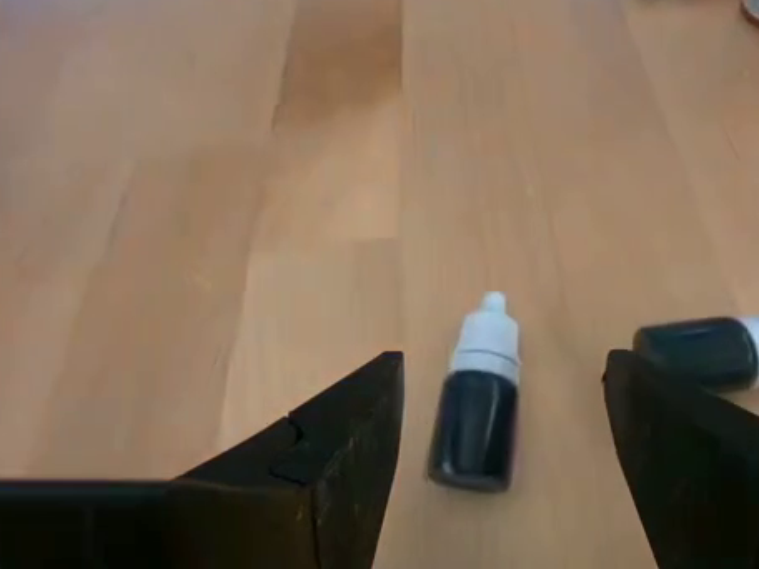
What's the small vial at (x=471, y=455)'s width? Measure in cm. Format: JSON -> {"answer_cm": 1.7}
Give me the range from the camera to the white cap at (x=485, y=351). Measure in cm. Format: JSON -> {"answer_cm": 12.6}
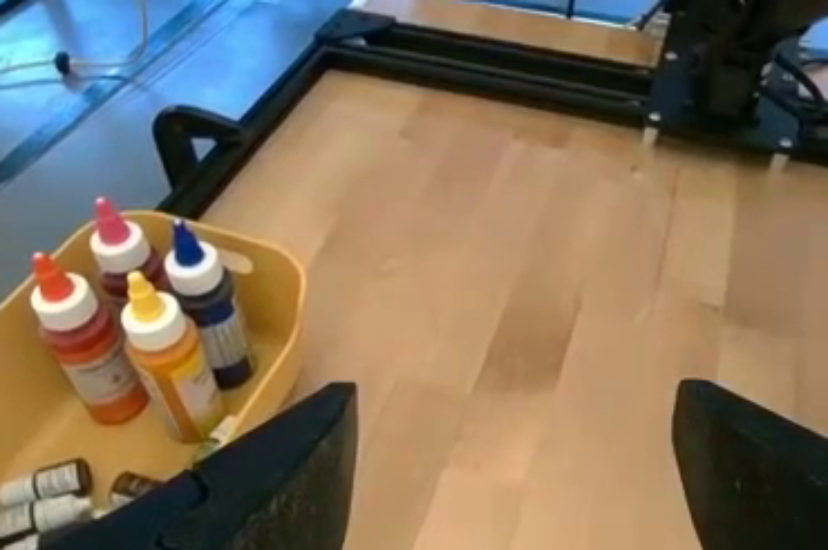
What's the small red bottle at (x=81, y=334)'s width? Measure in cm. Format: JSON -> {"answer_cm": 3.4}
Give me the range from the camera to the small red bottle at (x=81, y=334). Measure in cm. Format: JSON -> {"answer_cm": 36.5}
